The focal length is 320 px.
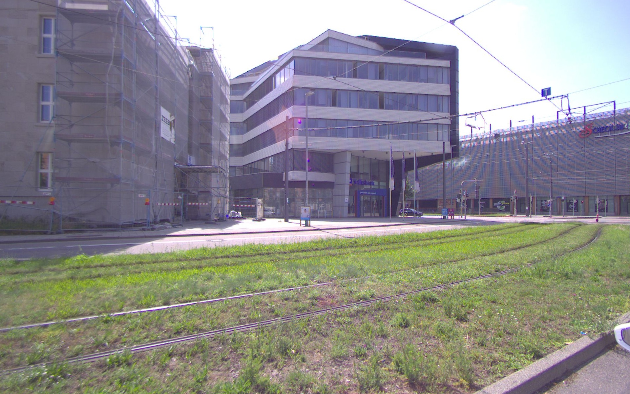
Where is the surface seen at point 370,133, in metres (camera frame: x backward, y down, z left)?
(-41.75, -8.21, -6.83)

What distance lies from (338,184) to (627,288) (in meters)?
36.9

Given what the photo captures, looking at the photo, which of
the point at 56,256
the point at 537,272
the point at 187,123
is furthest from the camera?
the point at 187,123

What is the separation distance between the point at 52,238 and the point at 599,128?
3959 inches

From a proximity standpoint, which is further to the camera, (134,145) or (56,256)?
(134,145)

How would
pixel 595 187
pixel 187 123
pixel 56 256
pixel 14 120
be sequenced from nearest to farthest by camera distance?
pixel 56 256
pixel 14 120
pixel 187 123
pixel 595 187

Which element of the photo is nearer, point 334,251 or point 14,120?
point 334,251

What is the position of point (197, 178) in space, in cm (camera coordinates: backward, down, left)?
(-2786, -177, 1038)

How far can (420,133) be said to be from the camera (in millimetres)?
46044

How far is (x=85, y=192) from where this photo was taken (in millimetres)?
17089

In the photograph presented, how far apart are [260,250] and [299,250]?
1.26 metres

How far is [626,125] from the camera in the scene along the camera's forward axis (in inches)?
2840

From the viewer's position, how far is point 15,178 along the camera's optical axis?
1683cm

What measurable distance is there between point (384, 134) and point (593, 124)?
66746 mm

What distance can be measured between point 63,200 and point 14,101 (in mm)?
5545

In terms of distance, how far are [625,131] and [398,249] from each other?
327 ft

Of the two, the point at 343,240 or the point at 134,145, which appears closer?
the point at 343,240

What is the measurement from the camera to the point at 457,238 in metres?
13.0

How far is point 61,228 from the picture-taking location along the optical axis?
14.5m

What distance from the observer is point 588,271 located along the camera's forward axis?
7055 millimetres

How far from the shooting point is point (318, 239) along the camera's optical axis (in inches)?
483

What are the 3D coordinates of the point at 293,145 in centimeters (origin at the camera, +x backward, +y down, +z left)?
(-3960, -638, 290)

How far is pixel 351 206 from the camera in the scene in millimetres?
45082
